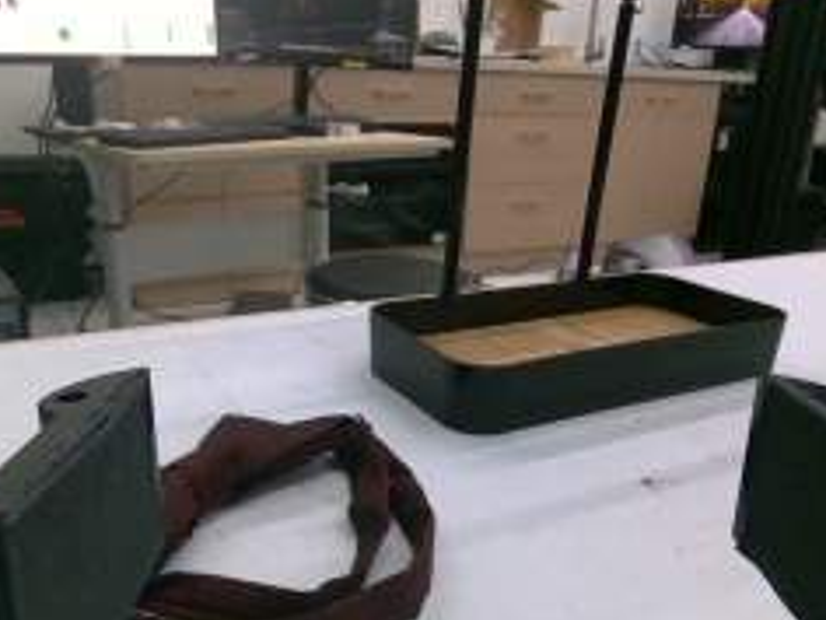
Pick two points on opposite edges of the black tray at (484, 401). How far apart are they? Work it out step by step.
Real size ≈ 19.9 cm
Edge pixels: (380, 374), (783, 328)
Size in pixels = √((783 − 380)² + (374 − 328)²) = 406 px
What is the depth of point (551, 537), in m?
0.24
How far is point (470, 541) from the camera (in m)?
0.24
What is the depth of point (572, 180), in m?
3.12
